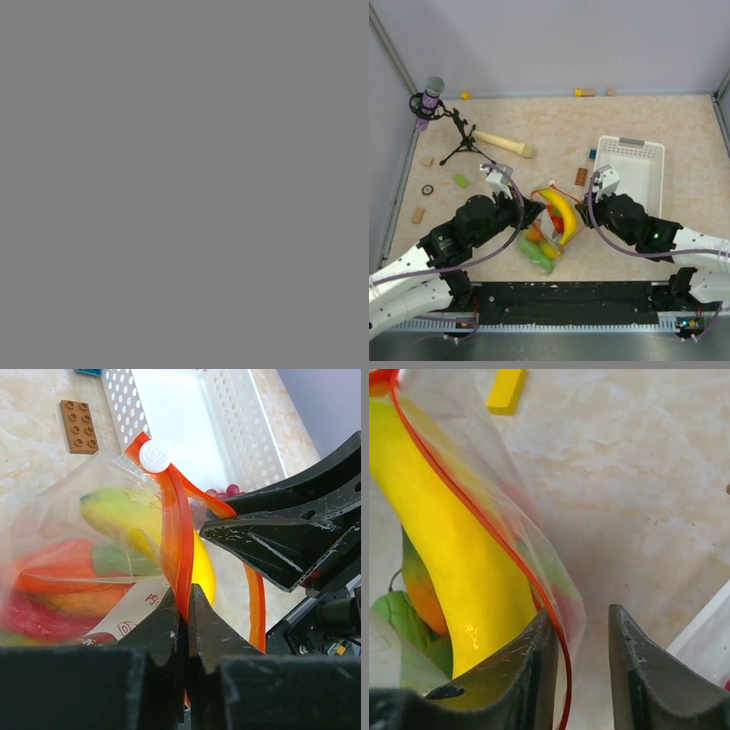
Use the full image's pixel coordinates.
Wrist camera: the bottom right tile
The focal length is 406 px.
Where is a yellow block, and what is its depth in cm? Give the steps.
Pixel: (506, 386)
Edge pixels: (492, 383), (521, 393)
Apparent size = sqrt((521 - 492)^2 + (393 - 383)^2) = 31 px
Real size: about 3.0 cm
Depth = focal length * real size / apparent size = 406 * 3.0 / 31 = 39.3 cm
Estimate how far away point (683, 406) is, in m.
0.343
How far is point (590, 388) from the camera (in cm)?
37.1
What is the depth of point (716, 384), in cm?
34.4
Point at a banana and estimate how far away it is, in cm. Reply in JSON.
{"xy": [441, 545], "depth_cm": 14.2}
